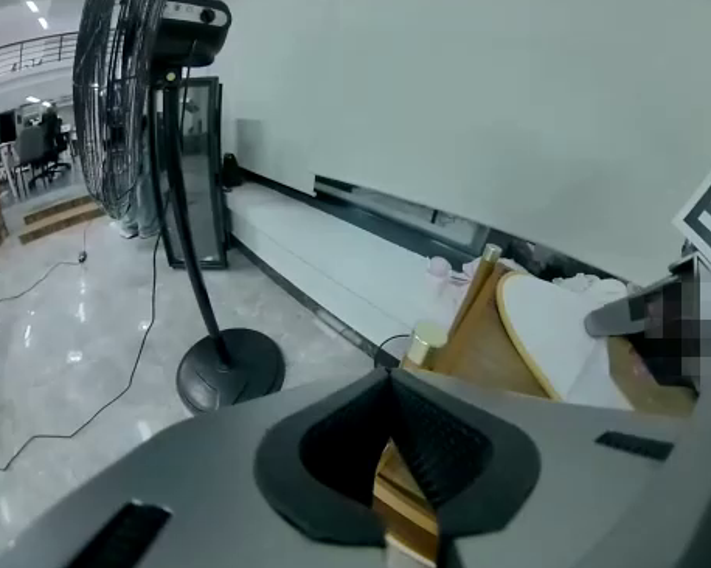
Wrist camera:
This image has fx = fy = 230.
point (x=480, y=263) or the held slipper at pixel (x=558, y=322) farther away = point (x=480, y=263)
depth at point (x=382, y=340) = 0.873 m
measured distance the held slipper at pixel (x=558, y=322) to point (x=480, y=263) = 0.149 m
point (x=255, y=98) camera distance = 1.116 m
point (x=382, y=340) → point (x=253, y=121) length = 1.440 m
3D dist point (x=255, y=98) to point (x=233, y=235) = 0.876 m
